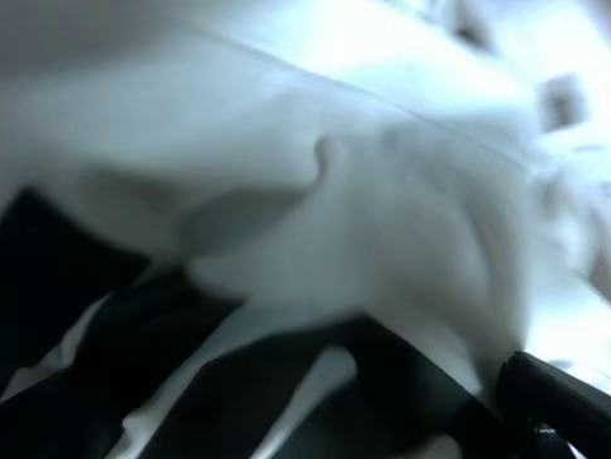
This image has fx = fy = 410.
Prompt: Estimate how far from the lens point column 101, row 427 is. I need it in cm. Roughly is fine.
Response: 9 cm

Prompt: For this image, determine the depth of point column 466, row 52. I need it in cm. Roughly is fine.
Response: 12 cm

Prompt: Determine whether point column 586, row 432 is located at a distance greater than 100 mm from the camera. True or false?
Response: false

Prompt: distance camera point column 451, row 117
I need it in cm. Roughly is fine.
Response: 12 cm

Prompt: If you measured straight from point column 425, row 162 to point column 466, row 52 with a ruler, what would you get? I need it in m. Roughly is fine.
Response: 0.03 m

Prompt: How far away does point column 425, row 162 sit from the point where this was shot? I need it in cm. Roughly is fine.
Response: 12 cm

